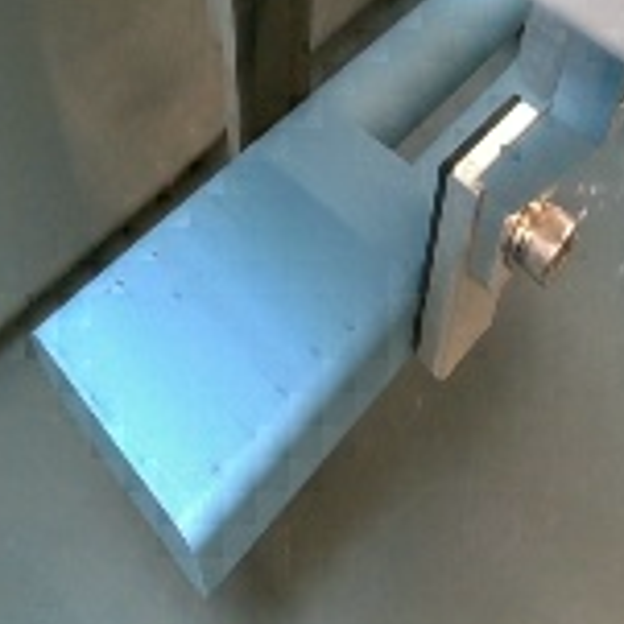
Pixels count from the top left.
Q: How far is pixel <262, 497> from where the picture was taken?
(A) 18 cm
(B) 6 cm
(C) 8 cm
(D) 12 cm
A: (D) 12 cm
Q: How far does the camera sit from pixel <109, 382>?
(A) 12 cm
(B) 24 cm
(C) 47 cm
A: (A) 12 cm
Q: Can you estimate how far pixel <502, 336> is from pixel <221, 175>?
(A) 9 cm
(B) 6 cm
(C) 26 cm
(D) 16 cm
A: (A) 9 cm
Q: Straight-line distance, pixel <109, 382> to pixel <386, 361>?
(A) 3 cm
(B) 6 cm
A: (B) 6 cm
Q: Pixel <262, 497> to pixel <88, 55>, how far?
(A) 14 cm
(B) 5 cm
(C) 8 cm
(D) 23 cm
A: (A) 14 cm
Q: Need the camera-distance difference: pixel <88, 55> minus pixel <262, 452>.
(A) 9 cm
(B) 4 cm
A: (A) 9 cm
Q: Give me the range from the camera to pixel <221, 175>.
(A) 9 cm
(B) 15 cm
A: (B) 15 cm
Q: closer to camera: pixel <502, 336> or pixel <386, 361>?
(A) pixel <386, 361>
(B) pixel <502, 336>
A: (A) pixel <386, 361>
